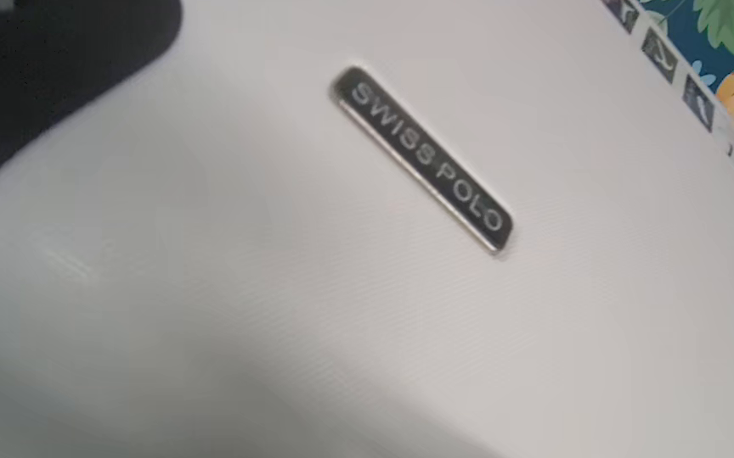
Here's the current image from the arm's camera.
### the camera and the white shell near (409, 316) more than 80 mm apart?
Yep

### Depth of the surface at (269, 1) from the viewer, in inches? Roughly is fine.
Approx. 6 in

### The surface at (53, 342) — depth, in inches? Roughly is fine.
Approx. 4 in

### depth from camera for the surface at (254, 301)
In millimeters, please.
Approx. 107 mm

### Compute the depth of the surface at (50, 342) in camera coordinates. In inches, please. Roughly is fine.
Approx. 4 in

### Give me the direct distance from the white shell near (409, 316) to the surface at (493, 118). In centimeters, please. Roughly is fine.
Approx. 7 cm

